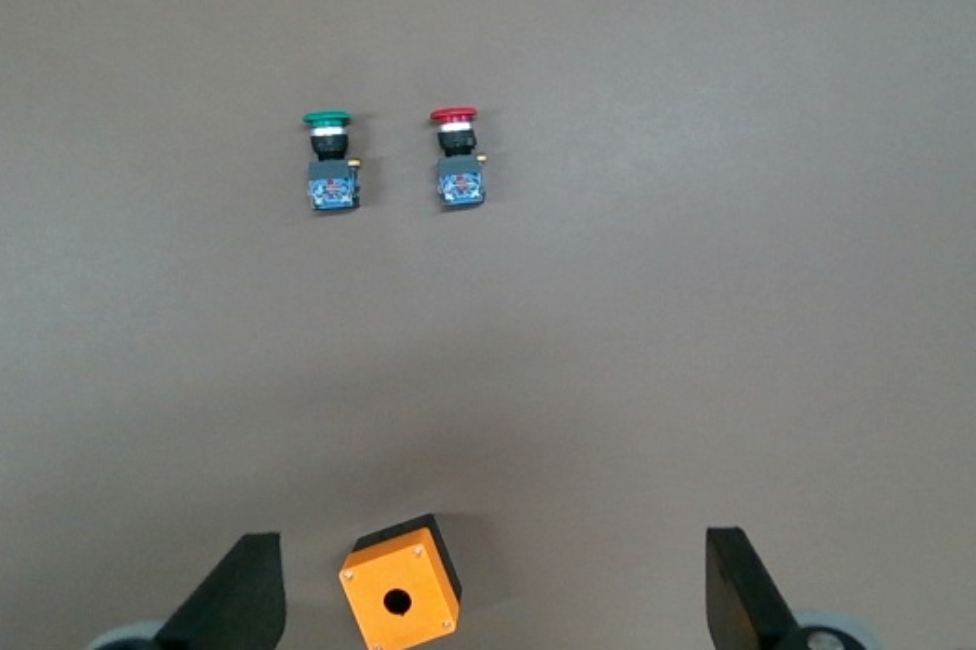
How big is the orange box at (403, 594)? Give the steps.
True span ≈ 9.8 cm
Opposite edges: (380, 530), (422, 644)
Span in pixels = √((422 - 380)² + (644 - 530)²) = 121 px
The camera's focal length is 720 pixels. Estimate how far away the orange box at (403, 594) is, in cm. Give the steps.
Distance from the camera = focal length × true span / span in pixels = 720 × 9.8 / 121 = 58.3 cm
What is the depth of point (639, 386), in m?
0.622
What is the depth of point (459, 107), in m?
0.600
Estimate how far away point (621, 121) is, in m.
0.603
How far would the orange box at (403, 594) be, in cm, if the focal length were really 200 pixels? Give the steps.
Distance from the camera = focal length × true span / span in pixels = 200 × 9.8 / 121 = 16.2 cm
